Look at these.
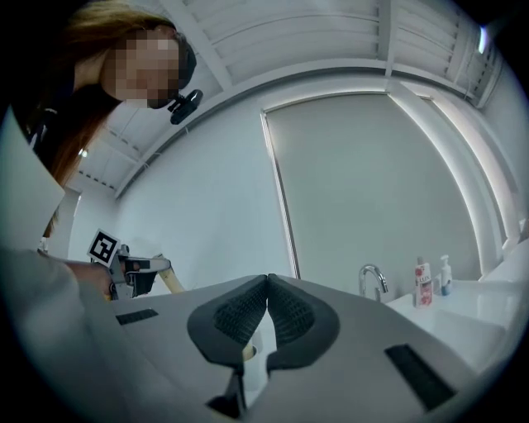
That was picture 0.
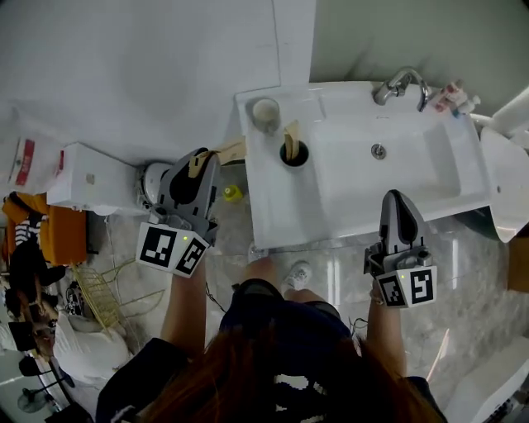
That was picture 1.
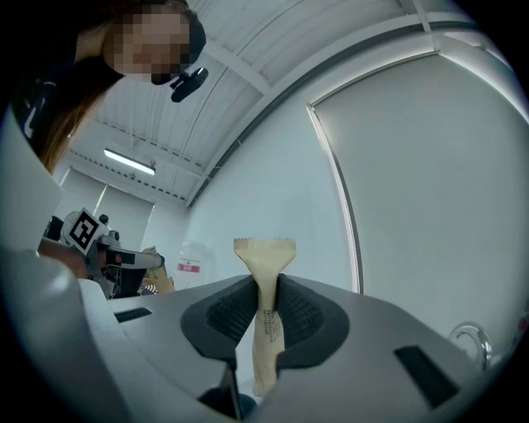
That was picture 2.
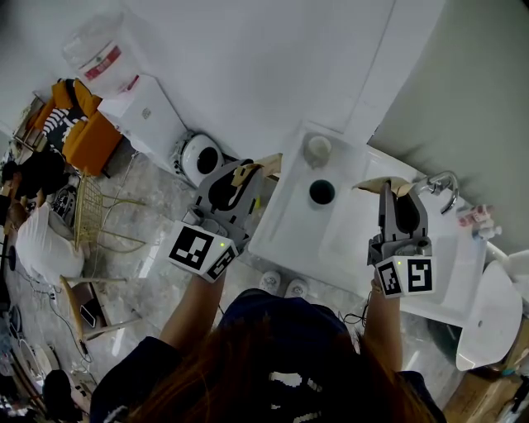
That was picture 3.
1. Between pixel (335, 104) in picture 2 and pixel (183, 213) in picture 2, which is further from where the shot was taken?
pixel (183, 213) in picture 2
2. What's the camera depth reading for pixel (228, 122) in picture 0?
1069 millimetres
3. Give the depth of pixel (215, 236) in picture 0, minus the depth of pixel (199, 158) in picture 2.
-1441 millimetres
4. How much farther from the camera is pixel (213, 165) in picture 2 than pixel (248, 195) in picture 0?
1356 millimetres
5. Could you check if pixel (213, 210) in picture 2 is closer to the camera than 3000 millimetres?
yes
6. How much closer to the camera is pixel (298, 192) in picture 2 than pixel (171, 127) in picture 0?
682 millimetres
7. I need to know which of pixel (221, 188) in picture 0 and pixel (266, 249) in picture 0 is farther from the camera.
pixel (221, 188) in picture 0
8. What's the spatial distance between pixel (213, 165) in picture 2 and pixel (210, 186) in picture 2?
403 millimetres
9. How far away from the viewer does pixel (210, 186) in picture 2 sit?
2143 millimetres
